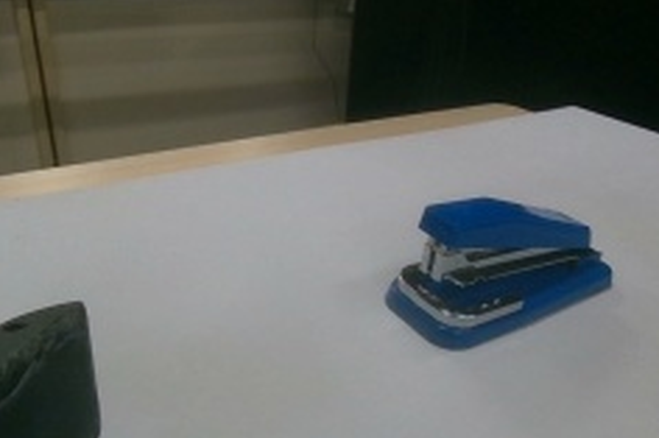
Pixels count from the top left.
the blue stapler width ... 6.9cm
max dimension of the blue stapler ... 11.3cm
